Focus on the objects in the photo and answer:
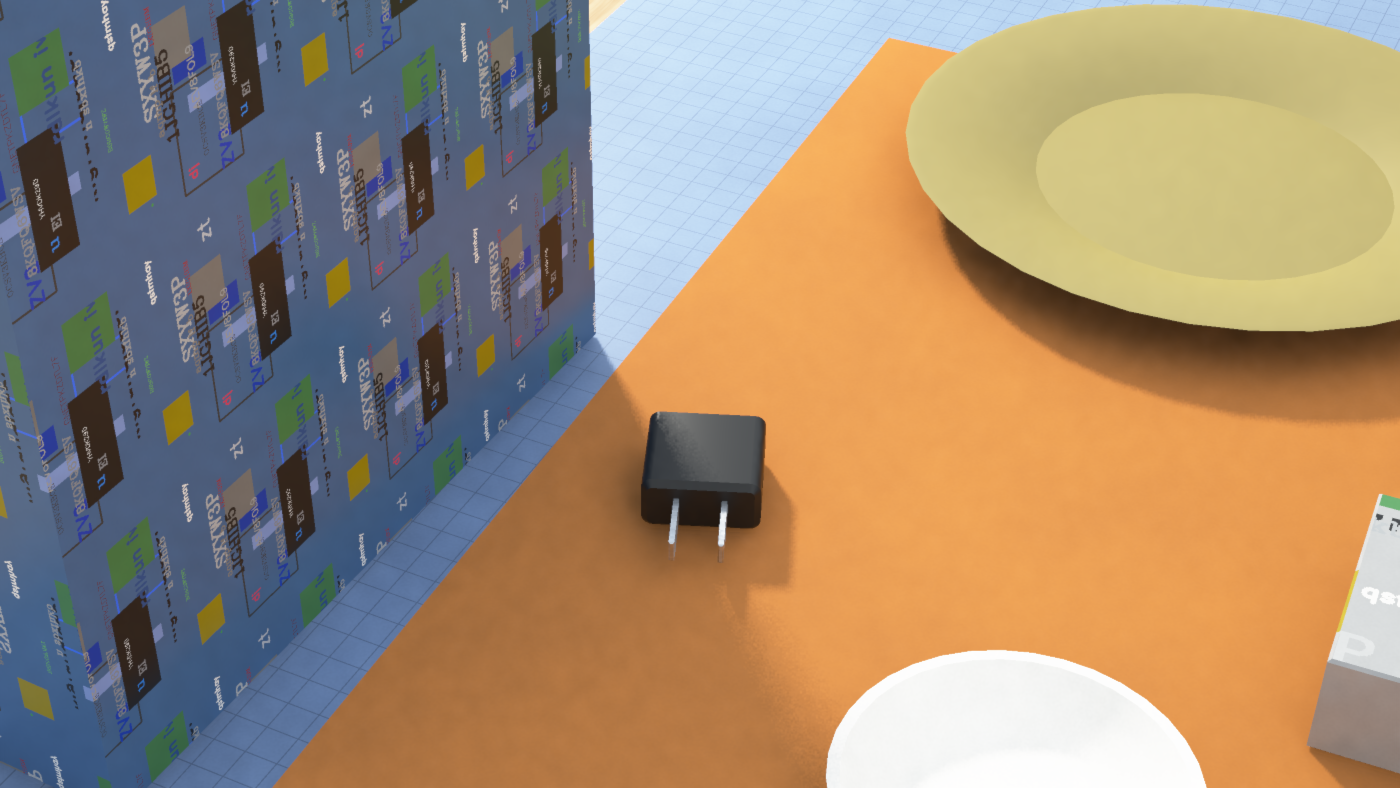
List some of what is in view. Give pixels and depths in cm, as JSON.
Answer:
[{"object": "plug", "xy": [703, 472], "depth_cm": 59.0}]

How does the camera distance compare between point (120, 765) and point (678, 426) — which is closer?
point (120, 765)

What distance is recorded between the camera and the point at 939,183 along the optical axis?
706 mm

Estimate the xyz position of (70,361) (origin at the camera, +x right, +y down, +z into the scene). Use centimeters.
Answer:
(-12.6, -0.7, 44.8)

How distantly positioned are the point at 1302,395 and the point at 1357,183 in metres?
0.117

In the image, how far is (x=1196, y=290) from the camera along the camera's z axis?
66.8 centimetres

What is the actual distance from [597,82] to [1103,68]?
177 millimetres

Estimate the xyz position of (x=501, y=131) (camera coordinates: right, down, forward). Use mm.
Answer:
(-51, -68, 577)

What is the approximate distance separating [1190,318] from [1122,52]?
0.553 feet

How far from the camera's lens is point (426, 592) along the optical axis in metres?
0.575

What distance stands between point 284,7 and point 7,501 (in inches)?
4.67

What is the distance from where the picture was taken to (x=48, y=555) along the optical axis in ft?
1.530

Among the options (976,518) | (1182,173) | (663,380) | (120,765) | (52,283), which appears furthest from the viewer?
(1182,173)

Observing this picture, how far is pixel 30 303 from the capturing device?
1.415ft

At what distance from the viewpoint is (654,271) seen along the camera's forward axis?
69.3 centimetres

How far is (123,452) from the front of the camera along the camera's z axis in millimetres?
472

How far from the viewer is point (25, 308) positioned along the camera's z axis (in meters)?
0.430

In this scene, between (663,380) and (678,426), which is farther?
(663,380)
